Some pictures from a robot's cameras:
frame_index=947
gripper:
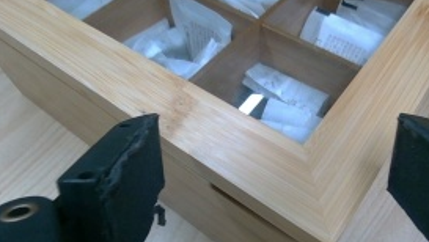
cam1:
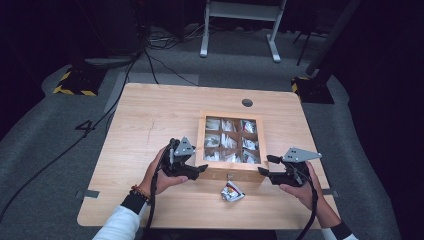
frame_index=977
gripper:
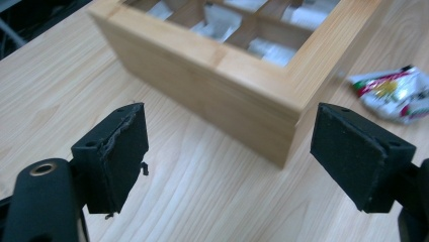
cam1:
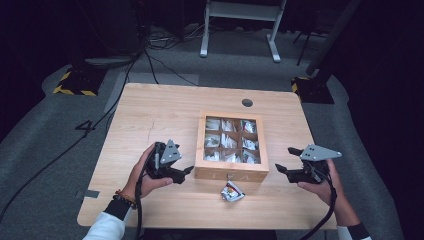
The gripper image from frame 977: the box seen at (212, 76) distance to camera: 5.9 in.
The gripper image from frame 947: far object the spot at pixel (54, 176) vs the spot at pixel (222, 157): The spot at pixel (54, 176).
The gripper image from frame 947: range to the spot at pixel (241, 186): 4.0 in.
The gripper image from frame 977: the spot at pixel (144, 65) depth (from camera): 8.9 in.
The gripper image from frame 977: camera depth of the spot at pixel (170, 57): 6.8 in.
